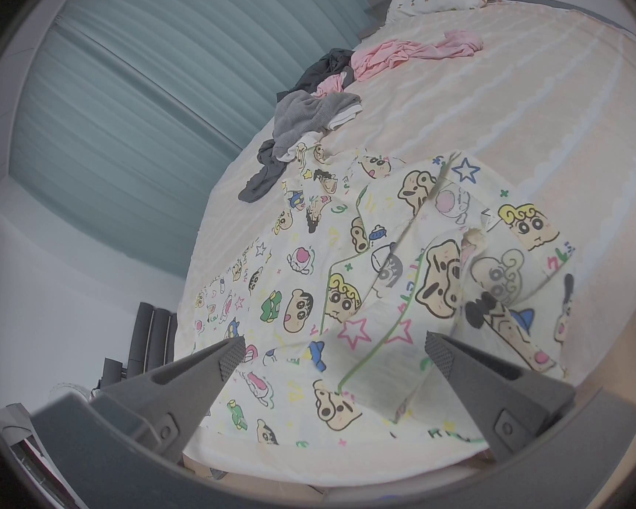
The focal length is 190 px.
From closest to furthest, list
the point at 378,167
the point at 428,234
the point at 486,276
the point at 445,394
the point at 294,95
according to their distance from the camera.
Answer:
the point at 445,394 < the point at 486,276 < the point at 428,234 < the point at 378,167 < the point at 294,95

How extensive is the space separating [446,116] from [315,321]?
1.011 ft

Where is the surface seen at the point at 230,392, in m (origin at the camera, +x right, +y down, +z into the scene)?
(-0.125, 0.195, 0.225)

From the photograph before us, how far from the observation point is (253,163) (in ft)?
2.244

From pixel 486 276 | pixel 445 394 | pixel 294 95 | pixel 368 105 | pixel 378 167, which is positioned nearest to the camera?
pixel 445 394

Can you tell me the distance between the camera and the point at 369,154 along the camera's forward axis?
0.223 metres

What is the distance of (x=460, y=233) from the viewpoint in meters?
0.124

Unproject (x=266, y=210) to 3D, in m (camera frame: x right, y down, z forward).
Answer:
(-0.116, -0.096, 0.412)

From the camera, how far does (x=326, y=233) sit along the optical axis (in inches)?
8.94

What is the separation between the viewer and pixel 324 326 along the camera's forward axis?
170 millimetres

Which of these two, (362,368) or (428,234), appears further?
(428,234)

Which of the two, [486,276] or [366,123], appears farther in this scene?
[366,123]

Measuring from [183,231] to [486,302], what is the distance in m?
2.161

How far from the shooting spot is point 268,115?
3.899 feet

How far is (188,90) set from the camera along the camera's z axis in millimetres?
886

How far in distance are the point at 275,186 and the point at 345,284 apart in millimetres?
346

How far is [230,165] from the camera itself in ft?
3.669

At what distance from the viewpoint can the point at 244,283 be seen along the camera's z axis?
339 mm

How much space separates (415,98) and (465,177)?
0.208 metres

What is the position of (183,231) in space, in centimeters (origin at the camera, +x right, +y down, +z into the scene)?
(-134.5, -21.5, 166.9)

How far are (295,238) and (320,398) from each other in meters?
0.211

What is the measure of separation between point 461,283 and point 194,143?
1725mm

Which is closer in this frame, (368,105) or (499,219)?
(499,219)
